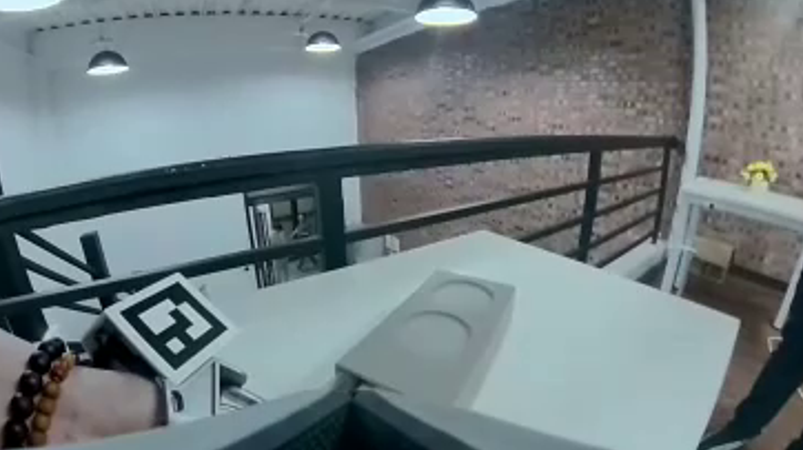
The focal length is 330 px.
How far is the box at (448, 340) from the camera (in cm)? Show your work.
True span ~ 12.0 cm
Opposite edges: (391, 312), (491, 362)
Span in pixels = sqrt((491 - 391)**2 + (362 - 312)**2) = 112 px
Depth = focal length * true span / span in pixels = 330 * 12.0 / 112 = 35.4 cm
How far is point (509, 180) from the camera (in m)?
3.759
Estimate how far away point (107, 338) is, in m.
0.203
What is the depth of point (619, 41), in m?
2.294
